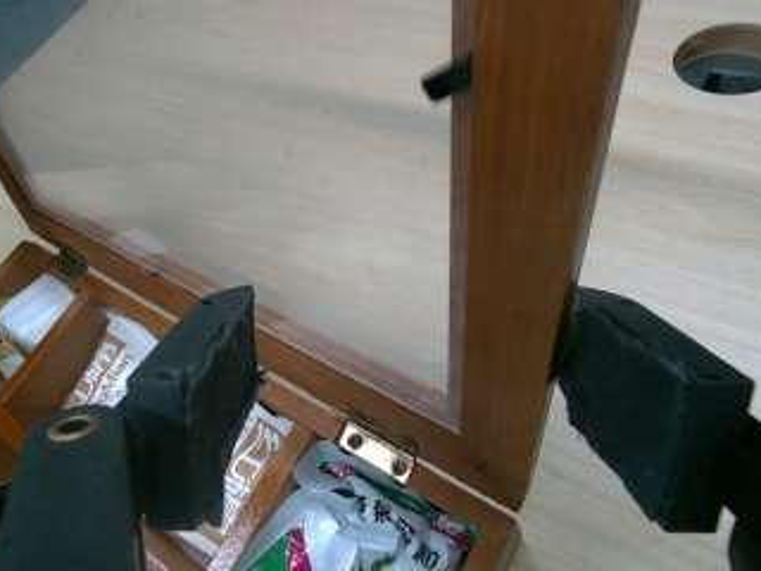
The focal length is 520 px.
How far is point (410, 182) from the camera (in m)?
0.081
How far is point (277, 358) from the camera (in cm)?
17.0
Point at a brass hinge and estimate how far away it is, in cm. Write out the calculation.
Position in the image: (376, 443)
Endpoints: (345, 425), (413, 465)
Apparent span = sqrt((413 - 345)^2 + (465 - 425)^2) = 79 px
Real span ≈ 2.4 cm
Distance from the camera = focal length * real span / apparent span = 520 * 2.4 / 79 = 15.8 cm
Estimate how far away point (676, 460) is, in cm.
6.5
